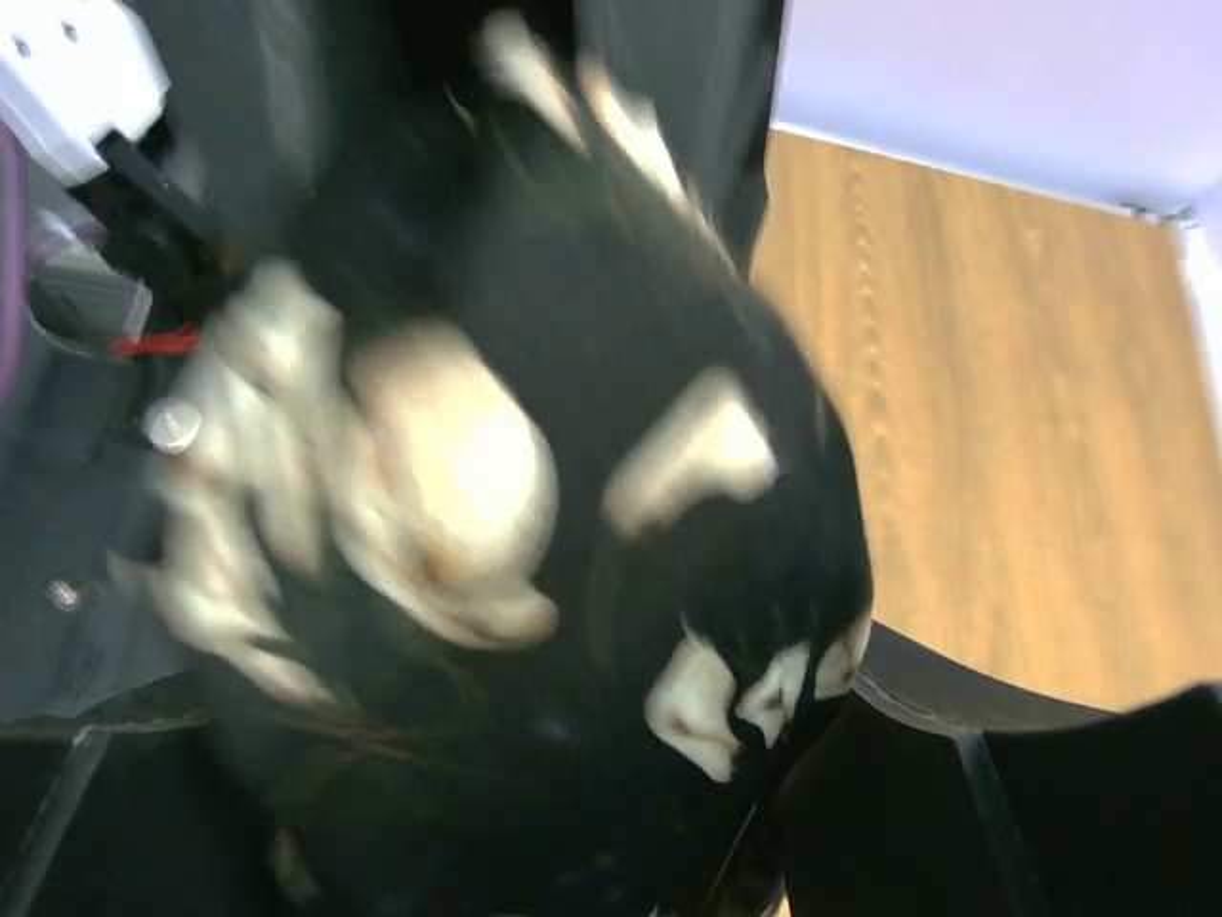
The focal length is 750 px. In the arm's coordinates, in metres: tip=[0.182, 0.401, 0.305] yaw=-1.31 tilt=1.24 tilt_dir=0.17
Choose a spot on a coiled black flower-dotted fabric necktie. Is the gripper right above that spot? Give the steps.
Coiled black flower-dotted fabric necktie: pixel (510, 568)
Where the gripper would land: (475, 680)
Gap right in the picture ≈ -0.025 m, after correcting for the viewing angle (in raw pixels, the point is right of the landing spot)
Gap up in the picture ≈ -0.023 m, after correcting for the viewing angle (in raw pixels, the point is above the landing spot)
Picture right, in the arm's axes = (cos(yaw), sin(yaw)) = (cos(-1.31), sin(-1.31)) = (0.258, -0.966)
Picture up, in the arm's axes = (-sin(yaw), cos(yaw)) = (0.966, 0.258)
Move = gap right × picture right + gap up × picture up = -0.025 × (0.258, -0.966) + (-0.023) × (0.966, 0.258) = (-0.029, 0.018) m
Target = tip + move = (0.182, 0.401) + (-0.029, 0.018) = (0.153, 0.419) m
Distance to move = √((-0.029)² + 0.018²) = 0.034 m
Lined up (within 0.02 m)? 0.034 ≥ 0.02, so no
